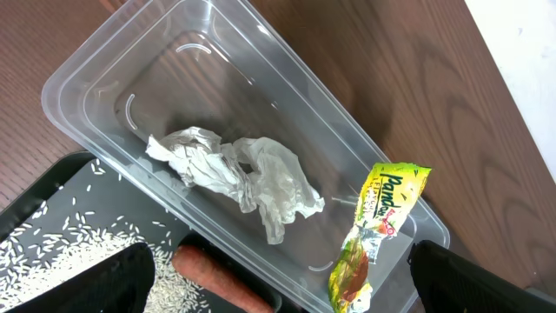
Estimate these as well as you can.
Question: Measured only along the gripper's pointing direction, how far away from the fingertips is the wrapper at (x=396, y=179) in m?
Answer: 0.127 meters

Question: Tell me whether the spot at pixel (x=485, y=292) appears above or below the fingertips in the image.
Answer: below

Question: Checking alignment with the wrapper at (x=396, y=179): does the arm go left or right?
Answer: right

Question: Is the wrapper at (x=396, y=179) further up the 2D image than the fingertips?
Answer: yes

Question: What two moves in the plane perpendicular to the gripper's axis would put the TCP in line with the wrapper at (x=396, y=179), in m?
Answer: right: 0.095 meters, down: 0.045 meters

